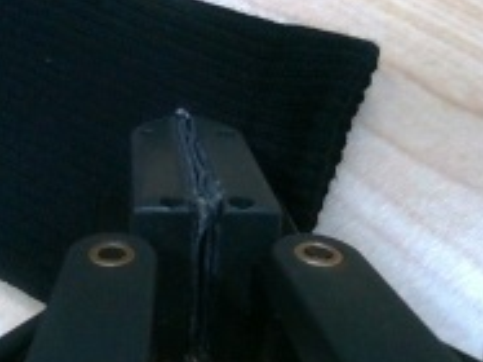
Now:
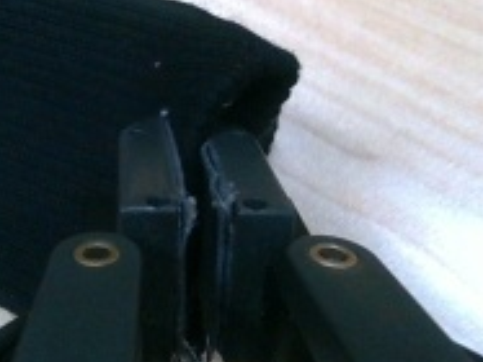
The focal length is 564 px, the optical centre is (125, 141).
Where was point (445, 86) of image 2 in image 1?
out of view
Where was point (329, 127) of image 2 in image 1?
[427, 70]
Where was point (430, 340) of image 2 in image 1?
on the gripper
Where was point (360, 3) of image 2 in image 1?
out of view
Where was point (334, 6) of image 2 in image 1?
out of view
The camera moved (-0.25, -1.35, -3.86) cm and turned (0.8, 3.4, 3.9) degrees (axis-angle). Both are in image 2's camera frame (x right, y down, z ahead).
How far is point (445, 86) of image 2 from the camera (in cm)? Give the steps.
In image 1: out of view, so can't triangulate
Depth by eye ≈ 16.4 cm
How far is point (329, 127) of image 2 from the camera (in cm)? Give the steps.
In image 1: (427, 70)
Lens distortion: small
Without the rotation = (427, 70) rotated by (-0.8, -3.4, -3.9) degrees = (380, 61)
Shift in y = 61 - 127 = -66 px
Pixels from centre = 61 - 141 = -80 px
Depth = (focal length * move down - pixels from centre * move ahead) / shift = (564 * (-1.35) - (-80) * (-3.86)) / (-66) = (-761.4 - 308.8) / (-66) = -1070.2 / (-66) = 16.2 cm
